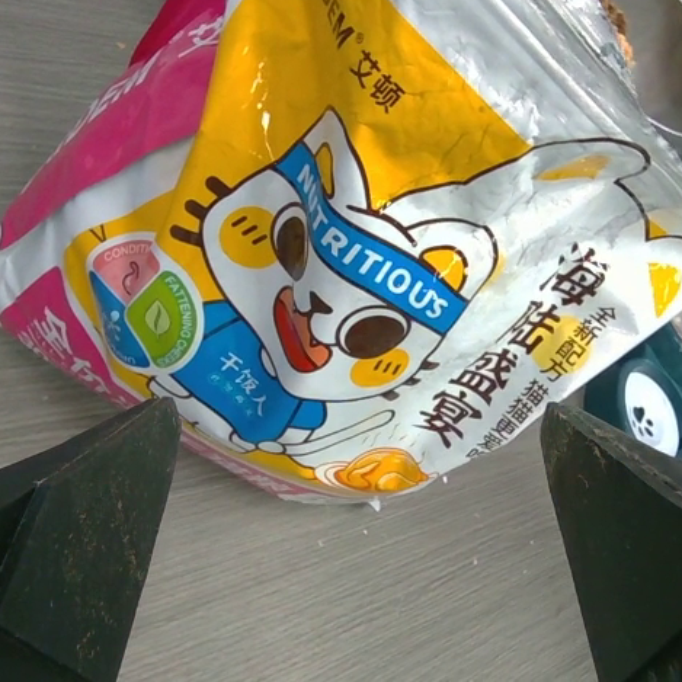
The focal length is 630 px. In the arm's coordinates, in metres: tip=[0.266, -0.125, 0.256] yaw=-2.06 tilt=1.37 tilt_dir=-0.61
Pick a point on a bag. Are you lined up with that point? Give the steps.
Bag: at (354, 259)
Spot straight below the gripper: (124, 542)
Error right in the picture ≈ 0.011 m
Error up in the picture ≈ 0.058 m
Picture right, in the arm's axes = (cos(yaw), sin(yaw)) = (cos(-2.06), sin(-2.06)) = (-0.470, -0.883)
Picture up, in the arm's axes = (-sin(yaw), cos(yaw)) = (0.883, -0.470)
Move = error right * picture right + error up * picture up = 0.011 * (-0.470, -0.883) + 0.058 * (0.883, -0.470) = (0.046, -0.037) m
New position = tip + move = (0.266, -0.125) + (0.046, -0.037) = (0.312, -0.162) m
Distance to move = sqrt(0.046^2 + (-0.037)^2) = 0.059 m
Lined up (within 0.02 m)? 0.059 >= 0.02, so no
